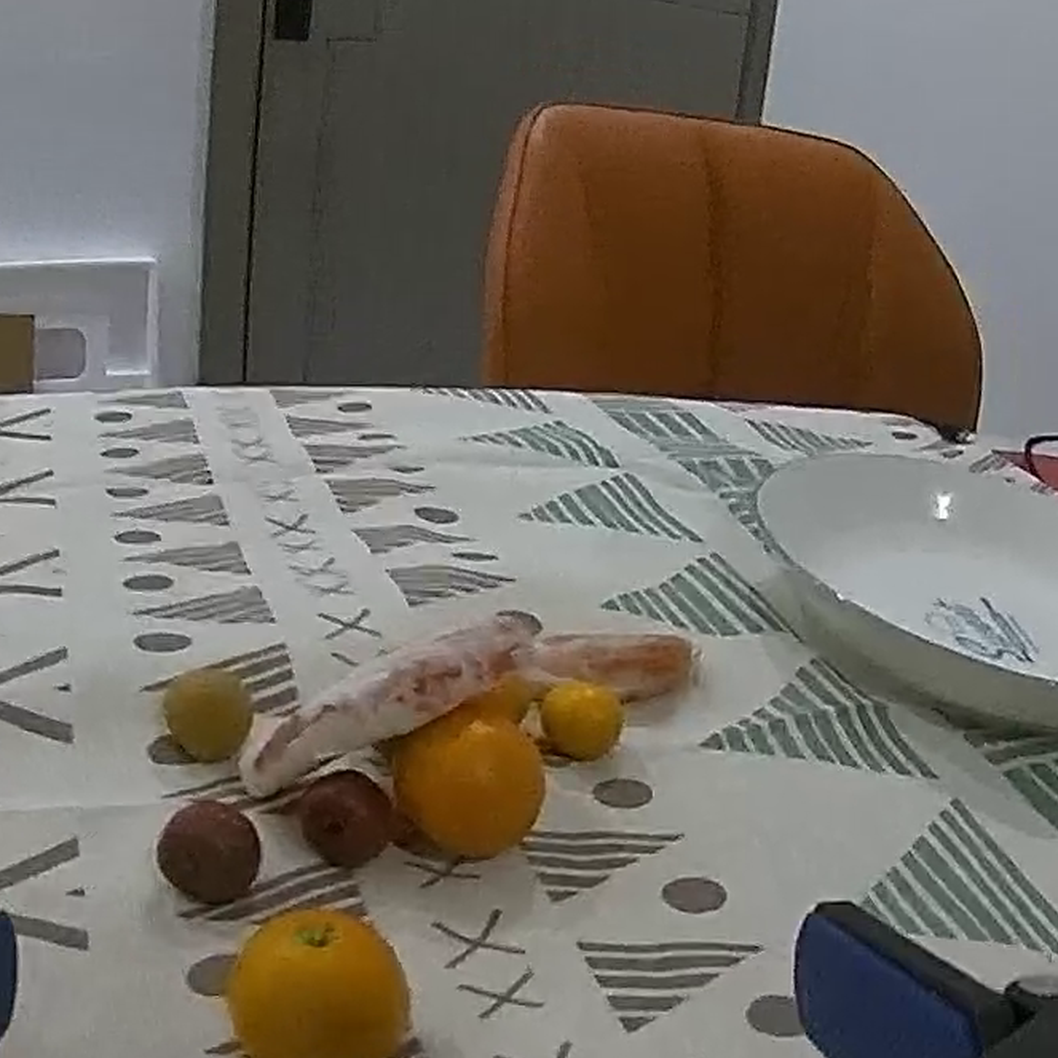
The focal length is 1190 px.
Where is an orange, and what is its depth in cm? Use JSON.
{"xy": [311, 986], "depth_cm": 23.3}
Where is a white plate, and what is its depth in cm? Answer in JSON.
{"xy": [994, 597], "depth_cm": 48.0}
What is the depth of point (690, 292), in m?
0.93
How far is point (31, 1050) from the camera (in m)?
0.24
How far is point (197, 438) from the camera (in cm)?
56.2
